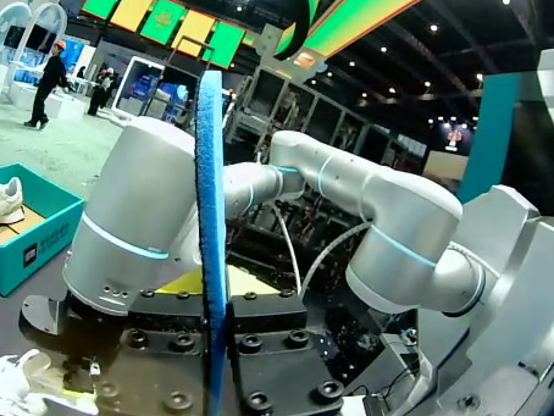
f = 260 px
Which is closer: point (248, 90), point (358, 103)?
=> point (248, 90)
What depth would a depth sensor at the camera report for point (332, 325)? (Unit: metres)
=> 2.29
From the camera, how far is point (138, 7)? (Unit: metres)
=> 4.29
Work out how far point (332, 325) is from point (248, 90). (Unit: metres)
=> 2.28
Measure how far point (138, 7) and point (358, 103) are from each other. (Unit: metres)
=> 6.22
